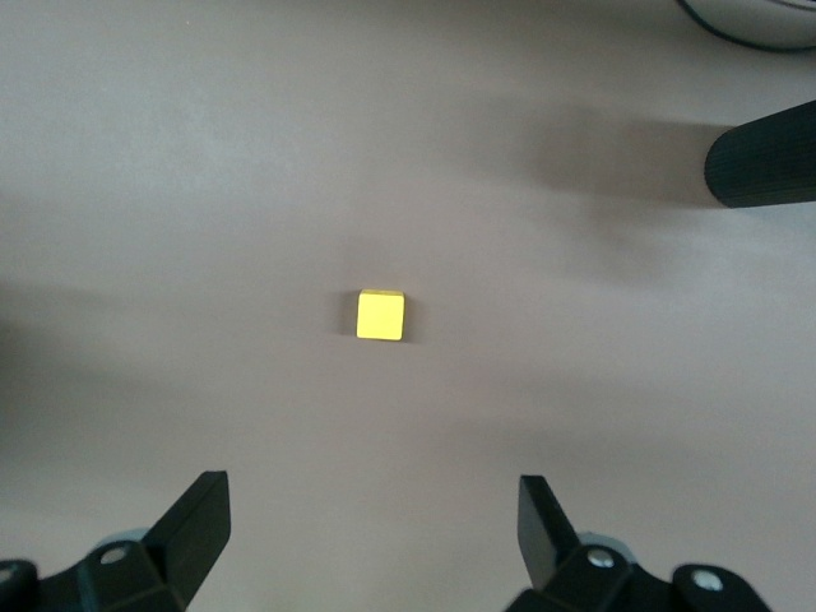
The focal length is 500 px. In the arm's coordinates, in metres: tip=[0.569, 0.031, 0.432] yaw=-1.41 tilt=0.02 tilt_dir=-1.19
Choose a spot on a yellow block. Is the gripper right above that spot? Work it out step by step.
Yellow block: pixel (380, 313)
Where the gripper would land: (390, 323)
Error right in the picture ~ -0.011 m
Error up in the picture ~ 0.012 m
Picture right, in the arm's axes = (cos(yaw), sin(yaw)) = (cos(-1.41), sin(-1.41)) = (0.160, -0.987)
Picture up, in the arm's axes = (-sin(yaw), cos(yaw)) = (0.987, 0.160)
Move = error right * picture right + error up * picture up = -0.011 * (0.160, -0.987) + 0.012 * (0.987, 0.160) = (0.010, 0.013) m
New position = tip + move = (0.569, 0.031) + (0.010, 0.013) = (0.579, 0.044) m
Distance to move = sqrt(0.010**2 + 0.013**2) = 0.016 m
Lined up (within 0.02 m)? 0.016 < 0.02, so yes
